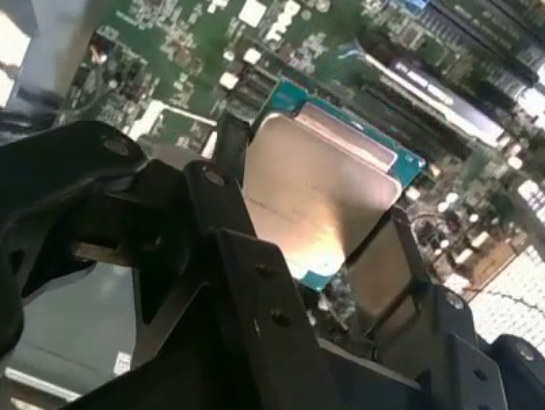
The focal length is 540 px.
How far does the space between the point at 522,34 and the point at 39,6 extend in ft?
0.970

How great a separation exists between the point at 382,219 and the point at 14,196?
0.097m

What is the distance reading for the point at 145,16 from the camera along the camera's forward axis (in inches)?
12.77

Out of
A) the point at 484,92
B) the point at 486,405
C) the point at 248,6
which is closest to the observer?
the point at 486,405

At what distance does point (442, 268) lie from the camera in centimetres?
39.3

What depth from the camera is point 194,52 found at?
334 mm

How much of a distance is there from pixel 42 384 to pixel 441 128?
0.280 meters

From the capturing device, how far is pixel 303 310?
0.272 feet

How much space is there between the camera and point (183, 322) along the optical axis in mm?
90

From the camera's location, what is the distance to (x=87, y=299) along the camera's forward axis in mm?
340

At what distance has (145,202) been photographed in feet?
0.345

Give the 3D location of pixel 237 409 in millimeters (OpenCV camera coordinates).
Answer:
(-4, 27, 70)

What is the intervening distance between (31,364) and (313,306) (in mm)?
212

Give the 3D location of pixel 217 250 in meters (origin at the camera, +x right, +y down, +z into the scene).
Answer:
(-0.009, 0.007, 0.088)

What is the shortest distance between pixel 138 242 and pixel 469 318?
0.071 metres

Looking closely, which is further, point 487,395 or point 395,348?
point 395,348

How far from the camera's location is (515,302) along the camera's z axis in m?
0.342

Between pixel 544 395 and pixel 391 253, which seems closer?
pixel 544 395

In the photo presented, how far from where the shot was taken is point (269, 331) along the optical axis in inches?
2.94

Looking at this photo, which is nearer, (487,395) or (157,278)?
(487,395)

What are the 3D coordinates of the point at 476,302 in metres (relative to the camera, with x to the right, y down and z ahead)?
(0.145, 0.069, 0.374)

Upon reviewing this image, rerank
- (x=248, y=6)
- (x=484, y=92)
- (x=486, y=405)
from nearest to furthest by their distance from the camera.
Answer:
(x=486, y=405) → (x=248, y=6) → (x=484, y=92)

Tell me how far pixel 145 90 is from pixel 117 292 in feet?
0.441
